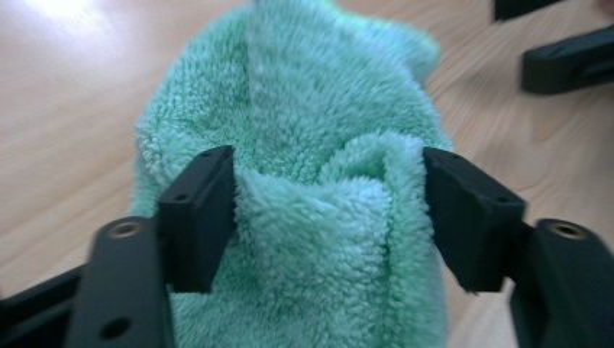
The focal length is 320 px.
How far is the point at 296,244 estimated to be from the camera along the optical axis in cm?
8.5

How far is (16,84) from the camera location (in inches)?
5.90

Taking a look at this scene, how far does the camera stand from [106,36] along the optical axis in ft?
0.576

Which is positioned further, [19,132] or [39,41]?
[39,41]

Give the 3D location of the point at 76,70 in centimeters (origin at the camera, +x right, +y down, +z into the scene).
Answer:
(-11.8, -5.3, 16.0)

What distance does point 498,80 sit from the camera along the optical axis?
0.660ft

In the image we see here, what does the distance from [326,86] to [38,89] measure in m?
0.144

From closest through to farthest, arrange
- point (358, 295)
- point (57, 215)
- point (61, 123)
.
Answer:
1. point (358, 295)
2. point (57, 215)
3. point (61, 123)

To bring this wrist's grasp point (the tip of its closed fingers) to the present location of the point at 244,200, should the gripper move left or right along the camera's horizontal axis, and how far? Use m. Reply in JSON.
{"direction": "left", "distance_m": 0.023}

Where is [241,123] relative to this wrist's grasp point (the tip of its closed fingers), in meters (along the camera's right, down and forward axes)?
(-0.027, -0.013, 0.001)

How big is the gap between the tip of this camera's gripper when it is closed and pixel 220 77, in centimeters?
4.5

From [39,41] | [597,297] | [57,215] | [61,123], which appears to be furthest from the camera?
[39,41]

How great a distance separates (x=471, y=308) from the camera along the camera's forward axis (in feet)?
0.399

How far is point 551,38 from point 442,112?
5.61 inches

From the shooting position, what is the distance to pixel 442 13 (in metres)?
0.237

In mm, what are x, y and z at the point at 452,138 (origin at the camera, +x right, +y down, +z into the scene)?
(78, -19, 168)

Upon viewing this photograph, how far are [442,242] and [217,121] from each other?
8.0cm

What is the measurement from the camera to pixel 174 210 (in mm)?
69

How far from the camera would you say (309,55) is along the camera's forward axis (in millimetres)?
105

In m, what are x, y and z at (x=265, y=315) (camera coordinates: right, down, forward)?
(-0.012, 0.040, 0.090)

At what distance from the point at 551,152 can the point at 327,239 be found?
160 mm

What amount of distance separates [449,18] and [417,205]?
0.681 ft

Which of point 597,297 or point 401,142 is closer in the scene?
point 597,297

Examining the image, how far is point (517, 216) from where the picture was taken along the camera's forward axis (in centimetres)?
6.7

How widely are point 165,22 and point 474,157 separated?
19.3 centimetres

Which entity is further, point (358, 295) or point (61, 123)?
point (61, 123)

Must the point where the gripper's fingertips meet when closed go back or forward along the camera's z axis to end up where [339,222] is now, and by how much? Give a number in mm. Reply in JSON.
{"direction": "back", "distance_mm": 24}
